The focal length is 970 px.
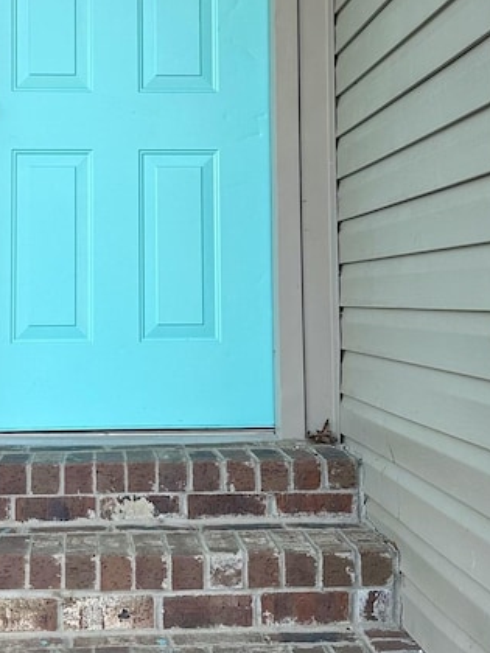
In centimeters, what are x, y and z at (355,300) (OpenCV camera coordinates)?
(27, -7, 245)

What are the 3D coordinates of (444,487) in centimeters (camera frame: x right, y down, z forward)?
(36, 29, 188)

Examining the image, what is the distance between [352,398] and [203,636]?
2.30 feet

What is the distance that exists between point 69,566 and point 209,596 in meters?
0.30

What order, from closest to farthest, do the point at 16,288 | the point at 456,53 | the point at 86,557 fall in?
the point at 456,53, the point at 86,557, the point at 16,288

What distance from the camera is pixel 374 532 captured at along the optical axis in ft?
7.50

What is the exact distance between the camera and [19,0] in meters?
2.49

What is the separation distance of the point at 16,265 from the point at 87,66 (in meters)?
0.57

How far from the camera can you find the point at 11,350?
253 centimetres

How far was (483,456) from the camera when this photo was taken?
5.54 ft

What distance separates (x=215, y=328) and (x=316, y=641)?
0.84 m

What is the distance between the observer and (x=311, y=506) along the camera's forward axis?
236cm

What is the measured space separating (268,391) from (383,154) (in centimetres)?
76

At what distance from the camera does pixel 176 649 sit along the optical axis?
203cm

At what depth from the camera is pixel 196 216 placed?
259 cm

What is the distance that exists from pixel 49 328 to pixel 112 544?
645 millimetres

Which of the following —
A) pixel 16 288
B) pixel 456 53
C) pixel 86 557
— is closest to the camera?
pixel 456 53

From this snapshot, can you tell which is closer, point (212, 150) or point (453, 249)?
point (453, 249)

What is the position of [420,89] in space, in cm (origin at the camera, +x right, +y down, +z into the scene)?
(35, -47, 191)

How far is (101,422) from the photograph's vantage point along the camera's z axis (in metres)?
2.56

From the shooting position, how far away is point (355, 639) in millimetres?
2126

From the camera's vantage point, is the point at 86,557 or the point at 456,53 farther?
the point at 86,557

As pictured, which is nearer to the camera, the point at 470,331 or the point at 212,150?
the point at 470,331
